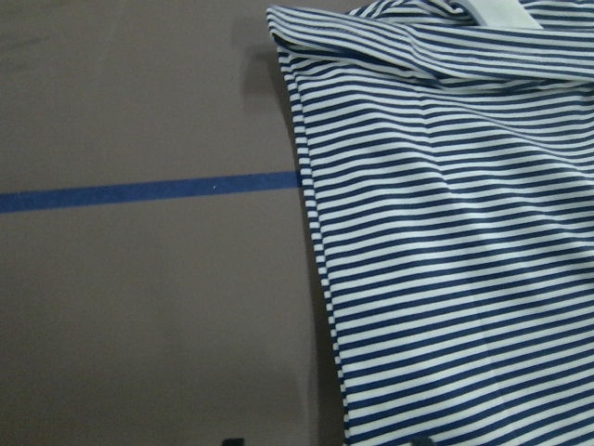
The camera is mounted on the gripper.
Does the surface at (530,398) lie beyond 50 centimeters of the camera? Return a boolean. False
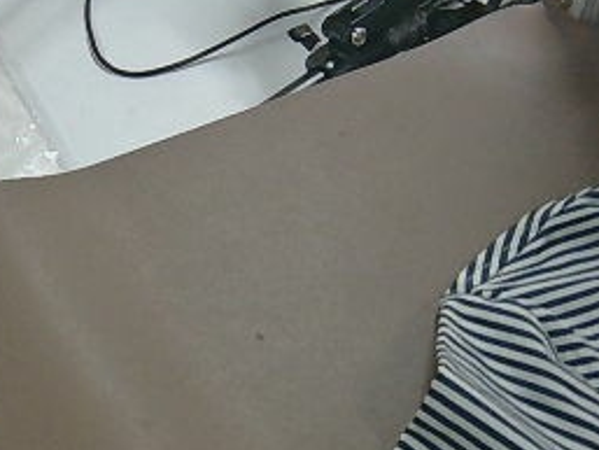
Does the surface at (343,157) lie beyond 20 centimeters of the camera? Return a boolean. True
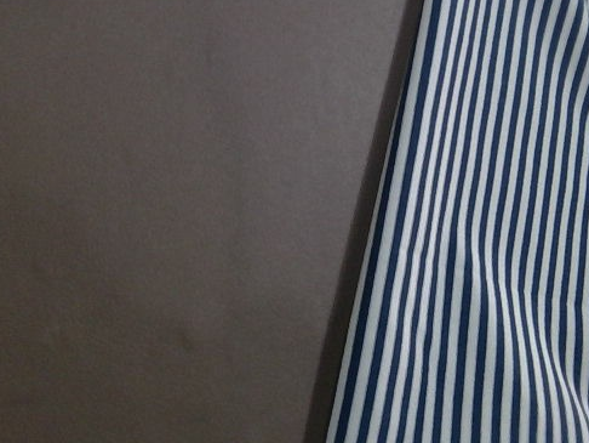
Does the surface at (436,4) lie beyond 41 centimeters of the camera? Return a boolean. False
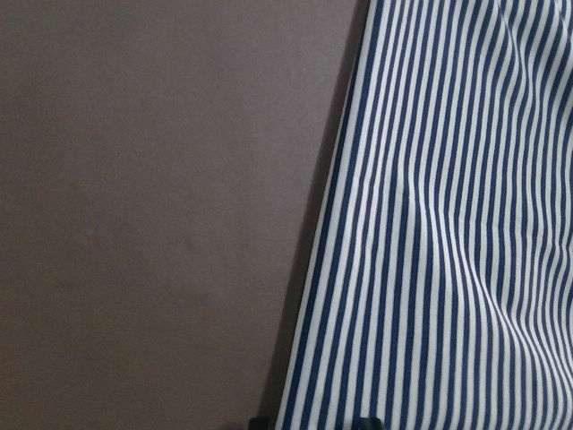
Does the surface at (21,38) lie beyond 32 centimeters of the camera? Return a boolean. False
